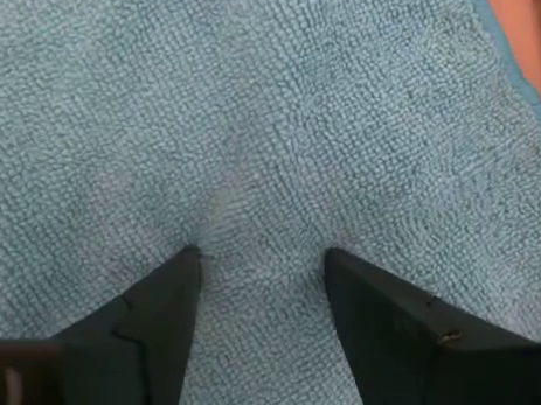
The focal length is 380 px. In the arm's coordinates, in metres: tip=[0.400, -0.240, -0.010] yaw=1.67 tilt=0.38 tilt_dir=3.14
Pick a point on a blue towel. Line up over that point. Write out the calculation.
Blue towel: pixel (236, 113)
Spot straight below the gripper: (262, 260)
Error right in the image ~ -0.008 m
Error up in the image ~ 0.042 m
Image right, in the arm's axes = (cos(yaw), sin(yaw)) = (cos(1.67), sin(1.67)) = (-0.099, 0.995)
Image up, in the arm's axes = (-sin(yaw), cos(yaw)) = (-0.995, -0.099)
Move = error right * image right + error up * image up = -0.008 * (-0.099, 0.995) + 0.042 * (-0.995, -0.099) = (-0.041, -0.012) m
Goal = tip + move = (0.400, -0.240) + (-0.041, -0.012) = (0.359, -0.252) m
Length of the move = sqrt((-0.041)**2 + (-0.012)**2) = 0.043 m
Lined up before moving (within 0.02 m)? 0.043 >= 0.02, so no
